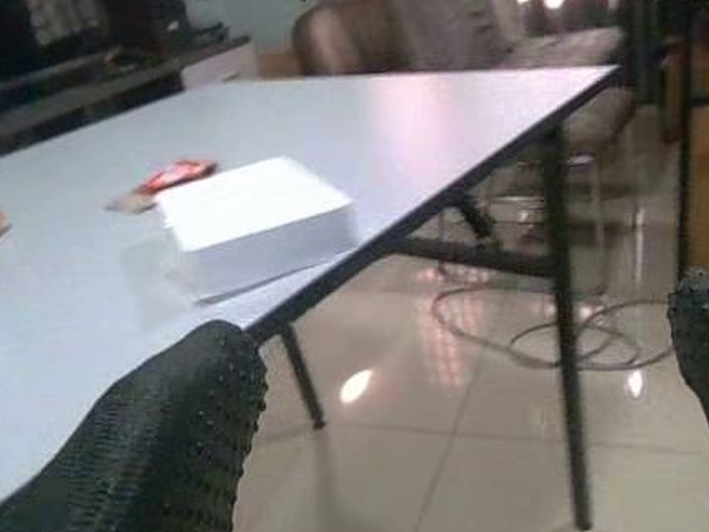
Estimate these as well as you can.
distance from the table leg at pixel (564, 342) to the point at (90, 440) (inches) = 33.1
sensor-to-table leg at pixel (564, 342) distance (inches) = 33.5
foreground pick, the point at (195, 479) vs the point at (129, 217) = point at (195, 479)
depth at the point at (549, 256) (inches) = 32.0
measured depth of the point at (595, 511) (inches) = 40.8
